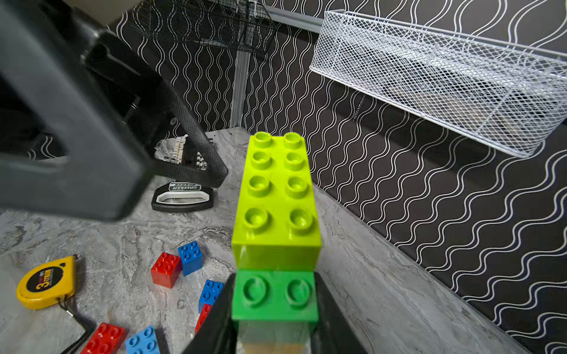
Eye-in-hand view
Input: Were this image turned on its side counterclockwise, would the lego located at (166, 269) be shown above or below the green brick located at (276, 236)?
Output: below
Input: If the wrist turned the camera away from the yellow tape measure, would it be turning left or right?
Output: right
Input: Suppose a depth sensor read the lego located at (166, 269) as exactly as far away as the green brick located at (276, 236), and the reading for the green brick located at (276, 236) was accurate. Was the reading for the lego located at (166, 269) too high or too low?
Output: too low
Input: If one sentence says the yellow tape measure is not left of centre and another says the yellow tape measure is not right of centre, which sentence is correct, the second or the first?
Output: the second
Input: Under the rule 'ignore the yellow tape measure unless it is the farther of it and the green brick located at (276, 236) from the lens', is the yellow tape measure ignored?
Output: no
